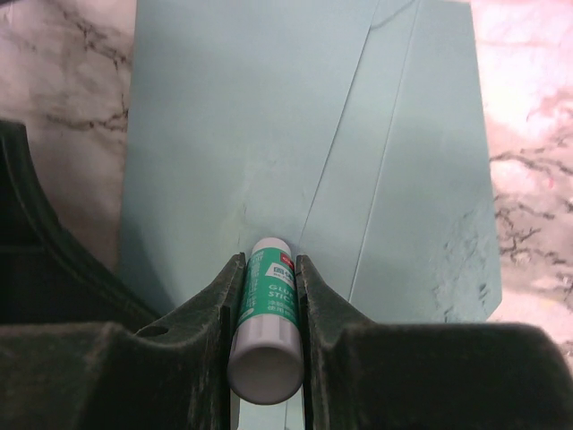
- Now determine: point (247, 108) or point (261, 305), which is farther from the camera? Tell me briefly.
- Seen from the camera, of point (247, 108) and point (261, 305) the further one is point (247, 108).
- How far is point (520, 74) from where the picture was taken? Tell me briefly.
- Looking through the camera, point (520, 74) is about 13.9 cm away.
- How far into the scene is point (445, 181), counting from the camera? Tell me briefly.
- Point (445, 181) is at a depth of 15.0 cm.
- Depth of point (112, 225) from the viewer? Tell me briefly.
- Point (112, 225) is at a depth of 16.2 cm.
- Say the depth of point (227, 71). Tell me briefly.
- In this image, the depth of point (227, 71) is roughly 14.5 cm.
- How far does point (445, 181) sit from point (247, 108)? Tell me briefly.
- The Euclidean distance from point (247, 108) to point (445, 181) measures 9.0 cm.
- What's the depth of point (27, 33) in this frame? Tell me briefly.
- Measured from the camera, point (27, 33) is 14.7 cm away.
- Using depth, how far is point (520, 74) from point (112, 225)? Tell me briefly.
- From point (520, 74) to point (112, 225) it is 18.7 cm.
